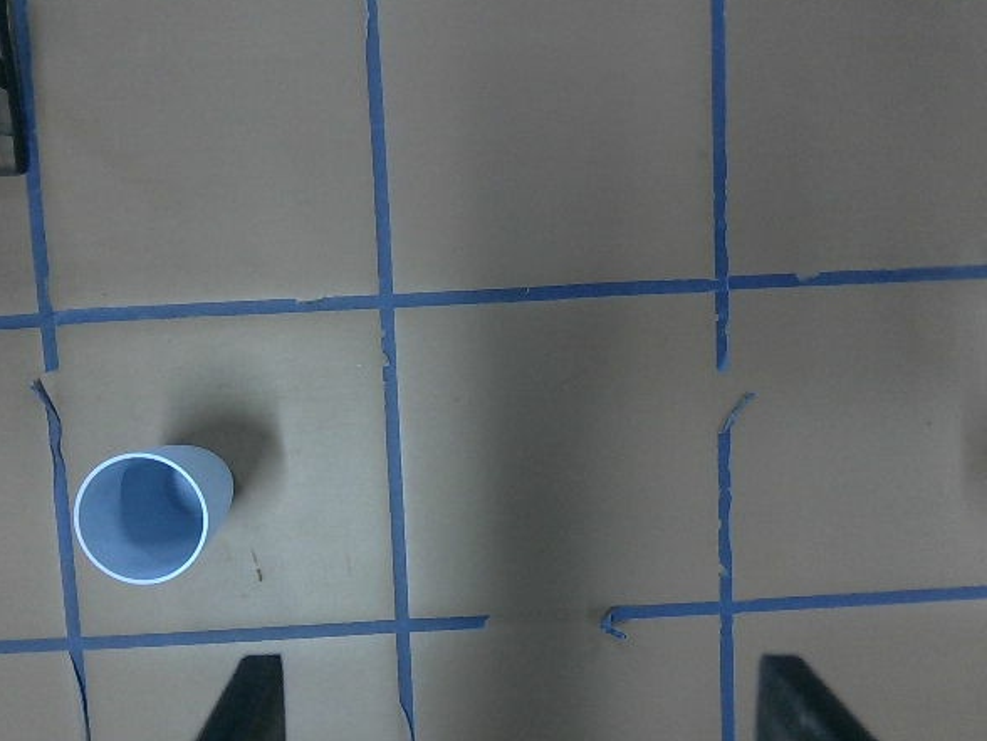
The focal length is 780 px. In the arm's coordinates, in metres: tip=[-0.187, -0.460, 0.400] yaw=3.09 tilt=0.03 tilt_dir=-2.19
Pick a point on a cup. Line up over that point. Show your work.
Cup: pixel (150, 508)
Where the gripper would land: (462, 429)
Error right in the picture ≈ -0.220 m
Error up in the picture ≈ -0.049 m
Picture right, in the arm's axes = (cos(yaw), sin(yaw)) = (cos(3.09), sin(3.09)) = (-0.999, 0.052)
Picture up, in the arm's axes = (-sin(yaw), cos(yaw)) = (-0.052, -0.999)
Move = error right · picture right + error up · picture up = -0.220 · (-0.999, 0.052) + (-0.049) · (-0.052, -0.999) = (0.222, 0.038) m
Goal = tip + move = (-0.187, -0.460) + (0.222, 0.038) = (0.035, -0.422) m
Length of the move = √(0.222² + 0.038²) = 0.225 m
Already lined up (within 0.02 m)? 0.225 ≥ 0.02, so no
